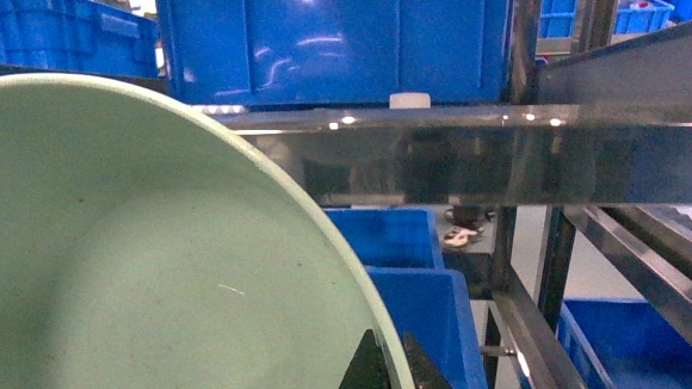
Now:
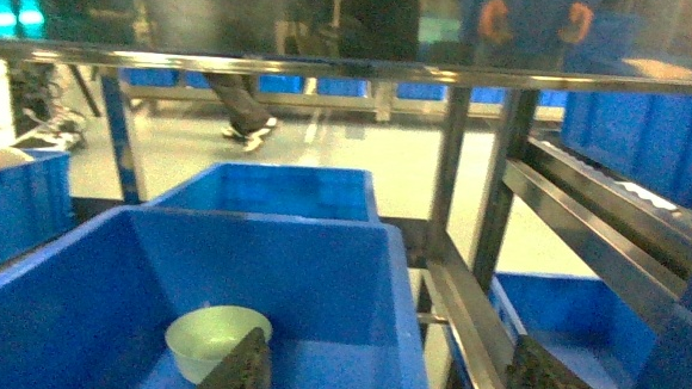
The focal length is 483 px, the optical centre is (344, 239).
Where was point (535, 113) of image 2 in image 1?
hidden
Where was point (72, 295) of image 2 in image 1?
hidden
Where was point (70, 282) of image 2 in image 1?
hidden
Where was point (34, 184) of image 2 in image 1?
hidden
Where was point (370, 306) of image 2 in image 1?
[440, 345]
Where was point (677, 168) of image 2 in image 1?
out of view
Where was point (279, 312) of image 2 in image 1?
hidden
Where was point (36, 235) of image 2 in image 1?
hidden
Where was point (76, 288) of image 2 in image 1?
hidden
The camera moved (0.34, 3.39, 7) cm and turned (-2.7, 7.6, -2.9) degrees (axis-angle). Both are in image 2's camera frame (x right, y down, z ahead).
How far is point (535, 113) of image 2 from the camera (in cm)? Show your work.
Same point in image 1: hidden, so can't triangulate
Depth ≈ 85.1 cm
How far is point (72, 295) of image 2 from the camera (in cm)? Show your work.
Same point in image 1: hidden, so can't triangulate
Depth ≈ 48.3 cm
